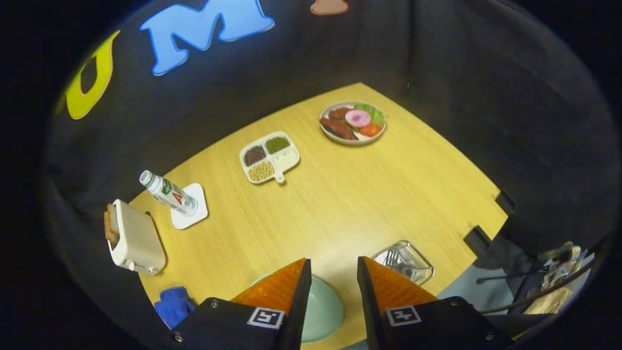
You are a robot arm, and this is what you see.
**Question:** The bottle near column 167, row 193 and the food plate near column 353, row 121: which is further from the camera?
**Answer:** The food plate, by depth.

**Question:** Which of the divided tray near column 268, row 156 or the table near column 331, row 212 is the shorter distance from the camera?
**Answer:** It looks like the table is nearer.

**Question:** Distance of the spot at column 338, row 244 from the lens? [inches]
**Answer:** Looks like 15.0in.

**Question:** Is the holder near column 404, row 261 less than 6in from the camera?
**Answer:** no

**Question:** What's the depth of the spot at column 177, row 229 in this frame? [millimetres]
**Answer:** It's roughly 448mm from the lens.

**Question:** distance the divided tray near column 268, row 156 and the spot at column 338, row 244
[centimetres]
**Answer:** I get 31.9cm.

